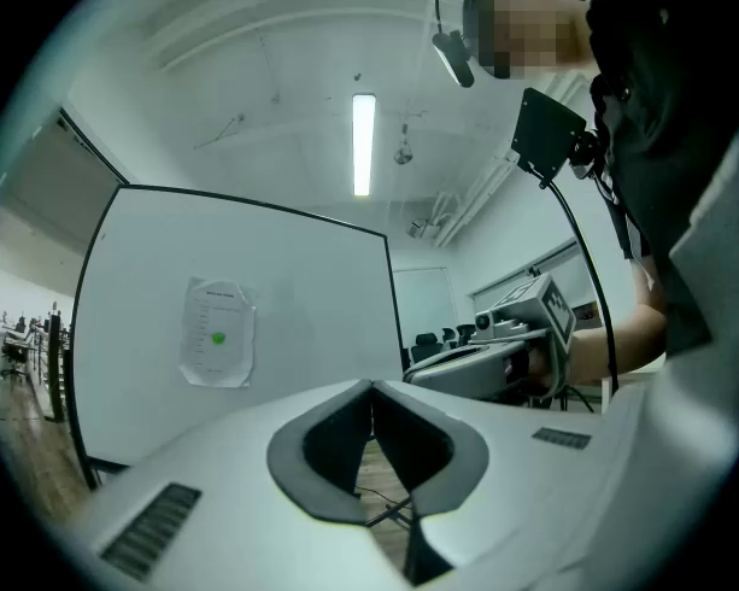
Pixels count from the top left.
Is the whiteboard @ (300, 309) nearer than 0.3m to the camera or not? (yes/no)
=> no
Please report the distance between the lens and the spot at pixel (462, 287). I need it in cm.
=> About 317.6cm.
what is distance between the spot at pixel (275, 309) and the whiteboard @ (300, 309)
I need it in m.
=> That's roughly 0.077m.
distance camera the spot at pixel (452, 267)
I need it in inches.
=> About 130.5in.
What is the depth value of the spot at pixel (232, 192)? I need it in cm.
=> That's 228.2cm.
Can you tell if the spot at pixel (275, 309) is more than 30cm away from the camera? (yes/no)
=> yes
